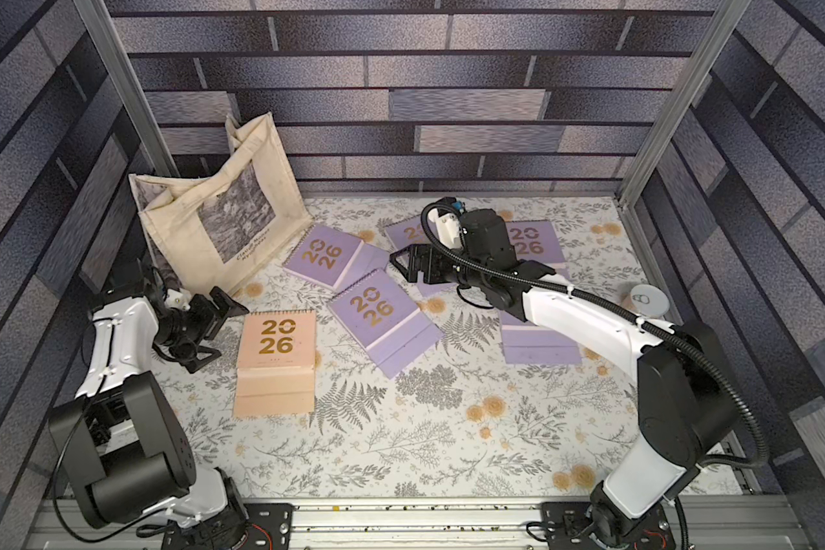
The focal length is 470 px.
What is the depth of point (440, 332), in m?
0.984
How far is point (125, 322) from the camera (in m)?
0.557
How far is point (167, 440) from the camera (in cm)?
44.6
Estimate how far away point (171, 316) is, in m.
0.724
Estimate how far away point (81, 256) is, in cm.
87.2
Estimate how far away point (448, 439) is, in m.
0.849
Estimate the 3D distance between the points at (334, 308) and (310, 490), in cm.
34.7
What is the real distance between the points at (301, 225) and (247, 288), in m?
0.208
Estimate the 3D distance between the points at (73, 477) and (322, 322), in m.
0.597
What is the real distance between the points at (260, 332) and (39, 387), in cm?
37.2
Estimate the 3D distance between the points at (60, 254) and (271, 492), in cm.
54.9
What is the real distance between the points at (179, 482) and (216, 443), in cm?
42.9
